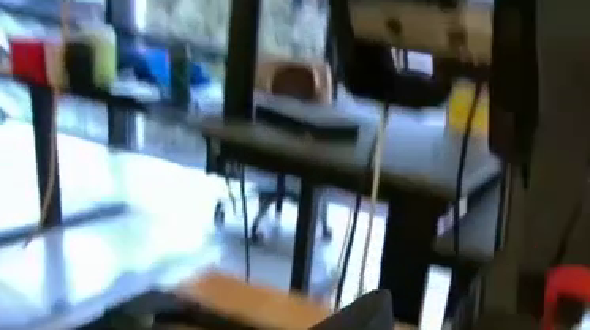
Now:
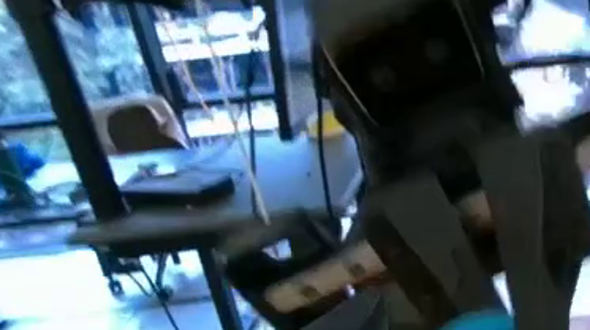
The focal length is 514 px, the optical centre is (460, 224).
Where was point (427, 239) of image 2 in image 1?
moved
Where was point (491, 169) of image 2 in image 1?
moved
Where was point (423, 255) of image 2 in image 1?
moved
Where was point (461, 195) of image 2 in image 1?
moved
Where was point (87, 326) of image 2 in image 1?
[183, 237]
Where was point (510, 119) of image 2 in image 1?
moved
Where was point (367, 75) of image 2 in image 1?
moved
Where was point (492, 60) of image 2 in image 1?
moved
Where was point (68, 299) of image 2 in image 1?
[180, 209]
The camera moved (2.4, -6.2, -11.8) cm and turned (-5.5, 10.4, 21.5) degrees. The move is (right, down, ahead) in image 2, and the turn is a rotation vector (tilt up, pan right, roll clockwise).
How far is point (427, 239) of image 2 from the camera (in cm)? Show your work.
Same point in image 1: it moved, so can't triangulate
Depth by eye ≈ 15.8 cm
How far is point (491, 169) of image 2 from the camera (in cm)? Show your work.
Same point in image 1: it moved, so can't triangulate
Depth by eye ≈ 16.1 cm
